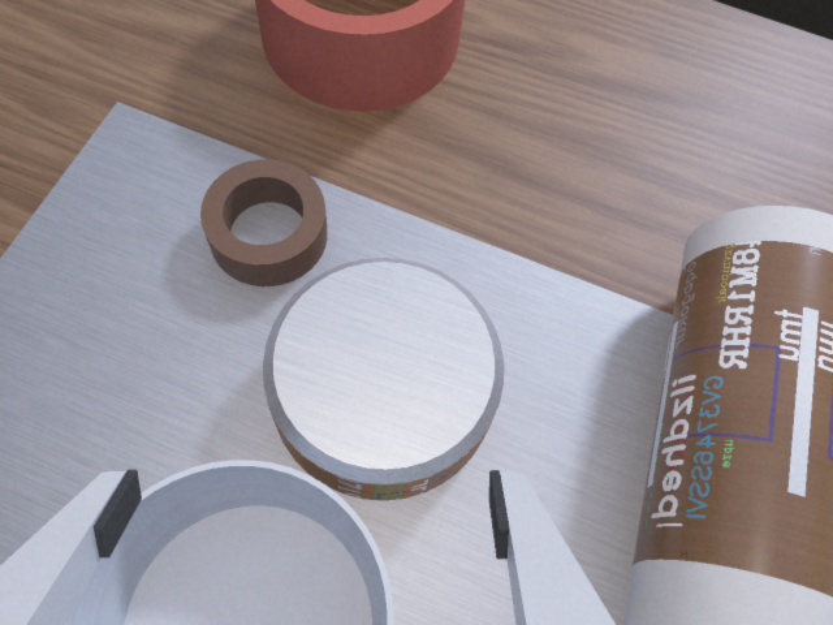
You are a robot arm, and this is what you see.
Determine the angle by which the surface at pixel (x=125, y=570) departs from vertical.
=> 6°
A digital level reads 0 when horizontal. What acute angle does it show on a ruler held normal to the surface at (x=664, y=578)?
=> 29°
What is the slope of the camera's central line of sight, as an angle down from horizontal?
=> 65°
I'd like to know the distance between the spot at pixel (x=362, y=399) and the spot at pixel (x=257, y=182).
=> 11 centimetres
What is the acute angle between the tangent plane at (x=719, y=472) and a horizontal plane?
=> 40°
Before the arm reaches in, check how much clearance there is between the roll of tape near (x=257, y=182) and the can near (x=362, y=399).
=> 2 centimetres
